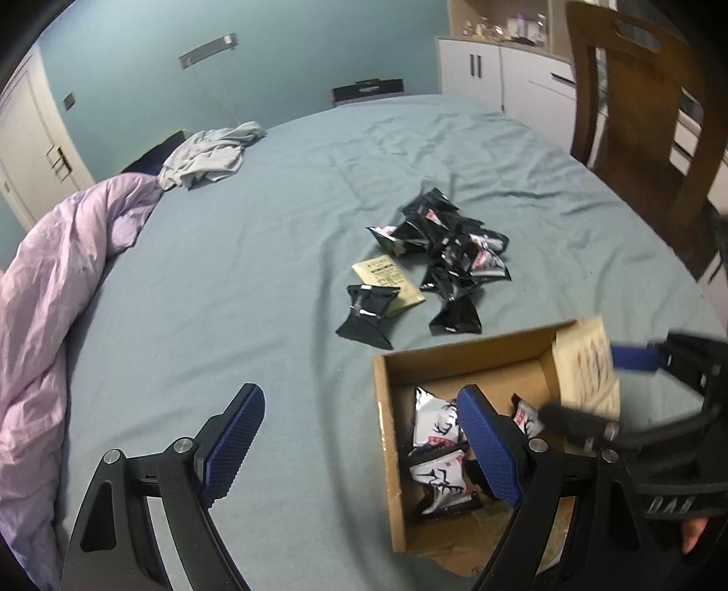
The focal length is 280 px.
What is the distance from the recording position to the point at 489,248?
0.28 metres

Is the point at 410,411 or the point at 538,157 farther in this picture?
the point at 538,157

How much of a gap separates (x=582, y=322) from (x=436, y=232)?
0.17m

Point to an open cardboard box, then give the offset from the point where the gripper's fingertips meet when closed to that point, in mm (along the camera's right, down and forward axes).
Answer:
[387,437], offset (16, 40, 23)

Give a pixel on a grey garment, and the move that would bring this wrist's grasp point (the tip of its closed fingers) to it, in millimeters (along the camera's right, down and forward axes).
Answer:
(209, 155), offset (-387, -431, 432)

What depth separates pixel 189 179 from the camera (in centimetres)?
55.2

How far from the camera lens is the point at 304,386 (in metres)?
0.26

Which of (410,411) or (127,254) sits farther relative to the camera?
(127,254)

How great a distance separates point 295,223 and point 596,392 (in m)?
0.41

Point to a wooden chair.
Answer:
(637,114)

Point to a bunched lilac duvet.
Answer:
[55, 282]

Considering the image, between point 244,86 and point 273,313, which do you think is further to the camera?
point 244,86

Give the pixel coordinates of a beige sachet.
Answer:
(388,280)

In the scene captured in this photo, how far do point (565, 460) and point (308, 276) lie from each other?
1.020 feet

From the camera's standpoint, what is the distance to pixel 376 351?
26.9 cm

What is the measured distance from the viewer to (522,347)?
206 mm

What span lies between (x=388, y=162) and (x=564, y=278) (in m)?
0.36

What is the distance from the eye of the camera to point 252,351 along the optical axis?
11.16 inches

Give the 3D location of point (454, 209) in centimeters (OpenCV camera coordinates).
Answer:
(12.4, -13.4, 34.4)

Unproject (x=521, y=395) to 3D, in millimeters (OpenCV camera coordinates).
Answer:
(149, 79, 224)

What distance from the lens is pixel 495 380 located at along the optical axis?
0.24 meters

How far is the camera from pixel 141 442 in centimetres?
23.1
